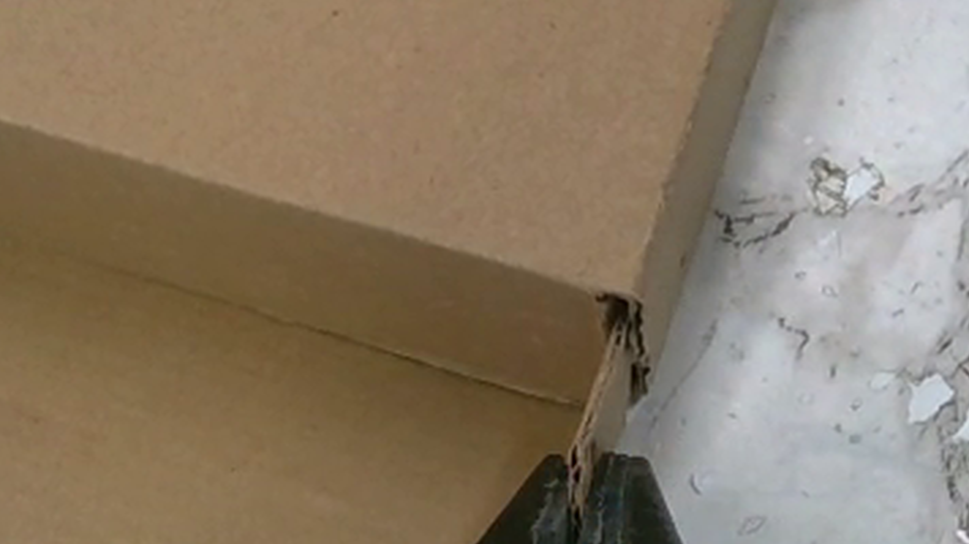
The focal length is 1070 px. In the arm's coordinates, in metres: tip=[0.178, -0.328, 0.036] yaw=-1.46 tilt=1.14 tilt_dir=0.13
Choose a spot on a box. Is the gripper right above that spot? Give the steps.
Box: pixel (259, 61)
Spot straight below the gripper: (603, 502)
Gap right in the image ≈ -0.034 m
Gap up in the image ≈ 0.044 m
Image right, in the arm's axes = (cos(yaw), sin(yaw)) = (cos(-1.46), sin(-1.46)) = (0.111, -0.994)
Image up, in the arm's axes = (-sin(yaw), cos(yaw)) = (0.994, 0.111)
Move = gap right × image right + gap up × image up = -0.034 × (0.111, -0.994) + 0.044 × (0.994, 0.111) = (0.040, 0.039) m
Target = tip + move = (0.178, -0.328) + (0.040, 0.039) = (0.218, -0.289) m
Distance to move = √(0.040² + 0.039²) = 0.056 m
Lined up (within 0.02 m)? 0.056 ≥ 0.02, so no
